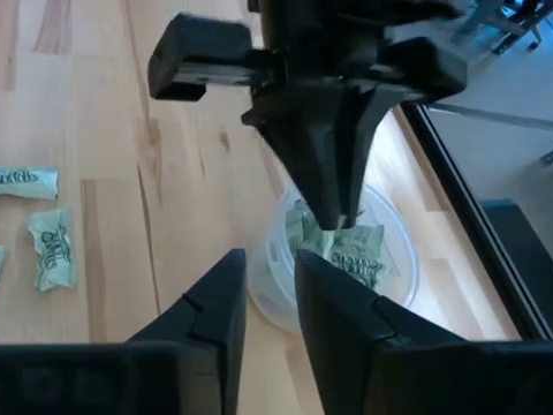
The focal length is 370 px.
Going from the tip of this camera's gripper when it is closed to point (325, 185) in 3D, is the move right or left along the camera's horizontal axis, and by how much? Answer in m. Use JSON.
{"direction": "right", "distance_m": 0.024}

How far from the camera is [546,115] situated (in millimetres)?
3114

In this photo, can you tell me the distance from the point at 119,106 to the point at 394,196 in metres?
0.295

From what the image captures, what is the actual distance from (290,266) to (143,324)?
10.8 cm

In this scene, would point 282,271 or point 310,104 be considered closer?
point 310,104

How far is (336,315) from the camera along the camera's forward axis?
0.075 metres

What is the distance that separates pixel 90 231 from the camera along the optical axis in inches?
9.89

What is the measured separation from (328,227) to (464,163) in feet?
7.648

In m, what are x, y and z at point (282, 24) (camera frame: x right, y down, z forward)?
(0.003, -0.088, 0.181)

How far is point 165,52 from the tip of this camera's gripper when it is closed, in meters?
0.103

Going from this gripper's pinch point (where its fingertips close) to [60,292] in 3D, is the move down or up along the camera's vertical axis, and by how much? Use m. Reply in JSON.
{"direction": "down", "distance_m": 0.036}

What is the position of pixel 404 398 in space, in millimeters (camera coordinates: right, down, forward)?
(17, 26, 52)

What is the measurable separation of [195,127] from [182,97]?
148mm

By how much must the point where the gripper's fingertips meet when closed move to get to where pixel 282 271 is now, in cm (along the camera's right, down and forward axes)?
(0.3, 1.9, 11.0)

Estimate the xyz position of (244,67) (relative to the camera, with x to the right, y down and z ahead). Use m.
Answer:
(-0.014, -0.061, 0.161)

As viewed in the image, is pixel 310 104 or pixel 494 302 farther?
pixel 494 302

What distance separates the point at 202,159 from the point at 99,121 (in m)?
0.090

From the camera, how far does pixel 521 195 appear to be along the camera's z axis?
2348 millimetres

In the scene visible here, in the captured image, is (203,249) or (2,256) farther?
(203,249)

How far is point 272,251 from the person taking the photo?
23.1 centimetres

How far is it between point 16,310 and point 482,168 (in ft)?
8.289

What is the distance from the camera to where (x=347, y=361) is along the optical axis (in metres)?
0.071

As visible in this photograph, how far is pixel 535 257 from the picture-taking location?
6.824ft

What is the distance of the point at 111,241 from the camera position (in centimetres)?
25.5

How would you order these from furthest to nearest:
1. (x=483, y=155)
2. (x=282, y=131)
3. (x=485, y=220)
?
(x=483, y=155) > (x=485, y=220) > (x=282, y=131)

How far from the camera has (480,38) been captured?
3395 millimetres

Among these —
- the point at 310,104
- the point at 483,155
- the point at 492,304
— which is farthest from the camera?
the point at 483,155
